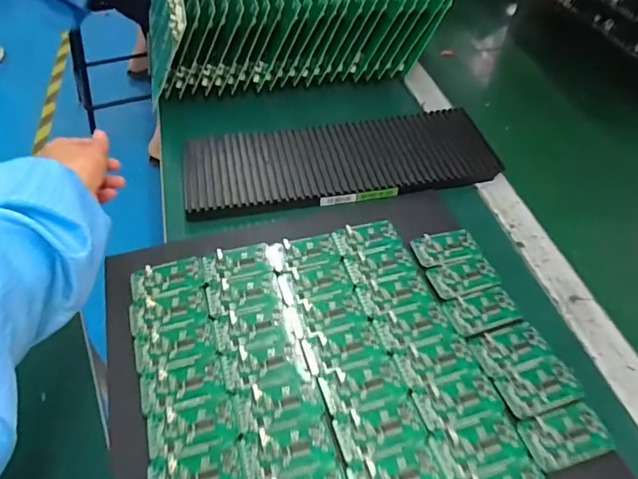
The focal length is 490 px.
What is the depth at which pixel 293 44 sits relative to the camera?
0.726 metres

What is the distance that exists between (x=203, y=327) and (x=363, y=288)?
0.170 meters

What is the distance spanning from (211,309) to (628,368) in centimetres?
41.5

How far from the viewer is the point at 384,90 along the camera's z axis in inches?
31.18

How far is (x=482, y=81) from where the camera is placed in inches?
47.12

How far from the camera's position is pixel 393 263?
547mm

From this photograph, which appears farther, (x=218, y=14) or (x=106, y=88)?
(x=106, y=88)

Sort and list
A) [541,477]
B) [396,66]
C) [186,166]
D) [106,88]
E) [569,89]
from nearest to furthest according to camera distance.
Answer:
[541,477], [186,166], [396,66], [569,89], [106,88]

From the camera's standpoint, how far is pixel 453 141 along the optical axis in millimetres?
687

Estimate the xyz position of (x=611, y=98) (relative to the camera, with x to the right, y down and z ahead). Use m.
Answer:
(0.507, -0.243, 0.851)

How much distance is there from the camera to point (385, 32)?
2.434 feet

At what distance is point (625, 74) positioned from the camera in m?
0.881

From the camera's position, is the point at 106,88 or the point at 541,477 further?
the point at 106,88

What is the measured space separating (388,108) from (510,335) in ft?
1.395

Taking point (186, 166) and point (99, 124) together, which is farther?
point (99, 124)

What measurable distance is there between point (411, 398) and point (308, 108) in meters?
0.494

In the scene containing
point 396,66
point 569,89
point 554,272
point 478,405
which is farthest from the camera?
point 569,89

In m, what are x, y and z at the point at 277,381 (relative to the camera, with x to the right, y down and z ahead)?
(-0.038, 0.130, 0.450)

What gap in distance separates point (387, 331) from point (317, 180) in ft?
0.745

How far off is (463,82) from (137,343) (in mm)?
1008

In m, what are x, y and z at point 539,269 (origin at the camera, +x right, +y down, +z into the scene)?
(0.253, 0.034, 0.563)

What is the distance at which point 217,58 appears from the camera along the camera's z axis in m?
0.734

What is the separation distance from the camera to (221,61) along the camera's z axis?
2.438 feet
